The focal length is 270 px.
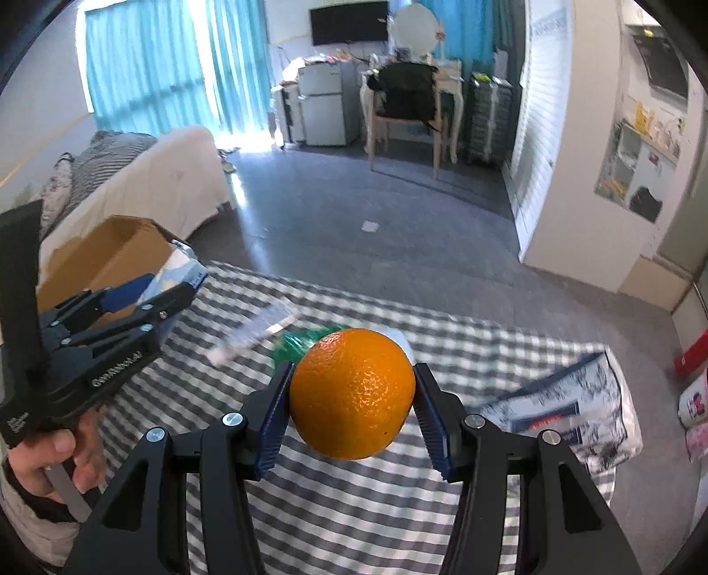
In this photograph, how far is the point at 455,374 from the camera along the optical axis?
23.8 cm

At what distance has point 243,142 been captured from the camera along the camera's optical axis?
2673 mm

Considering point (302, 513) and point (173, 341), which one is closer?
point (302, 513)

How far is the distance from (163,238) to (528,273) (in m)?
1.25

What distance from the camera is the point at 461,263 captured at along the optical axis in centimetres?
107.2

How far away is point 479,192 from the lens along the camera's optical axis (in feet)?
4.87

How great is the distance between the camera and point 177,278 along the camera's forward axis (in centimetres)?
17.0

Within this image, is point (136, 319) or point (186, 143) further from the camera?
point (186, 143)

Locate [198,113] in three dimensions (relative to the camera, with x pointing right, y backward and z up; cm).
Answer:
(-183.0, -230.4, 216.8)

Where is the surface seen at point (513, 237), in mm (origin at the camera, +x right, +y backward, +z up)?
(807, -1179, 297)

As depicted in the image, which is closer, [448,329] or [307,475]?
[307,475]

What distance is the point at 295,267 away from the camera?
44.33 inches

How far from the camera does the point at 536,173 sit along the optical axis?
3.136 ft

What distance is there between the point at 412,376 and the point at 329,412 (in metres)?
0.03

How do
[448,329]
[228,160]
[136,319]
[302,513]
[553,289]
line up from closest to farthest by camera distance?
[136,319] < [302,513] < [448,329] < [553,289] < [228,160]

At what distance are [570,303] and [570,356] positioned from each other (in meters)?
0.95

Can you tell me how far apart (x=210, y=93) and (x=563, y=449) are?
3820mm

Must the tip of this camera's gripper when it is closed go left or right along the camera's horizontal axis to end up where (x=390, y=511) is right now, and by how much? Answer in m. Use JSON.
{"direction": "right", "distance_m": 0.028}

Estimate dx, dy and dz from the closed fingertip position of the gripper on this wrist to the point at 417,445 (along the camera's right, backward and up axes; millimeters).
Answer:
(53, -72, -89)

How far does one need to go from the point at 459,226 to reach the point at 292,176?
3.982ft

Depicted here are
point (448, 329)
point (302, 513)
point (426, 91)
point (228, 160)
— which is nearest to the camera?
point (302, 513)

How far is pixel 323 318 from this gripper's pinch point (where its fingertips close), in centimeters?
17.1

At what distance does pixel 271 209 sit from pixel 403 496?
156.0cm

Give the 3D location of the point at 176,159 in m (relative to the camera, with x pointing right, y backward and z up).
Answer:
(-0.861, -1.009, 0.674)

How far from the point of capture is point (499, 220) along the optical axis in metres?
1.28

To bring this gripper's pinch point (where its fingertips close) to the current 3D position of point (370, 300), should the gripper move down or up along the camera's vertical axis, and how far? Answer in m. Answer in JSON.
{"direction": "up", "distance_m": 0.032}

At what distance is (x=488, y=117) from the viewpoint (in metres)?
1.45
